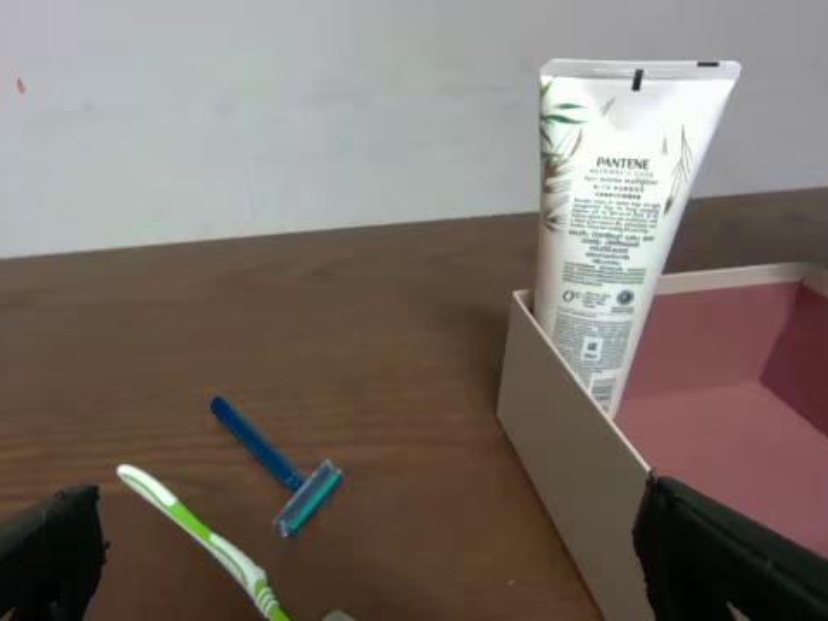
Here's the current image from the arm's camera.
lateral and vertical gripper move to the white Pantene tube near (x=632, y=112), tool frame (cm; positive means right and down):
(+11.1, -4.5)
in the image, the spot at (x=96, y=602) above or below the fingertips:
below
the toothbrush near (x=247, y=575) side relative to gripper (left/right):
left
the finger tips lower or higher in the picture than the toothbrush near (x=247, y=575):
higher
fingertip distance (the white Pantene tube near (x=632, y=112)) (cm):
20.7
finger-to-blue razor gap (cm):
21.8
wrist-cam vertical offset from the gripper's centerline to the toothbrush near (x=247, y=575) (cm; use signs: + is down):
+15.1
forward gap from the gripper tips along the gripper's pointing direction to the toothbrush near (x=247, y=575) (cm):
10.7
